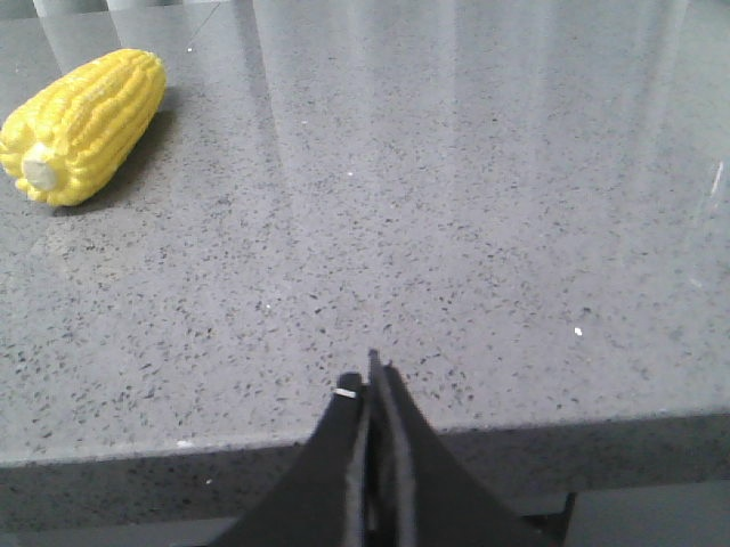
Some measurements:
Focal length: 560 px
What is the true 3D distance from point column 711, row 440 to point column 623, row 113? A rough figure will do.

22 centimetres

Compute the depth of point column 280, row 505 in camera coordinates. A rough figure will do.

7 centimetres

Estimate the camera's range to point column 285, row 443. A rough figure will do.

17 centimetres

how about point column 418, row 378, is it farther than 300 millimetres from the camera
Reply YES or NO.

NO

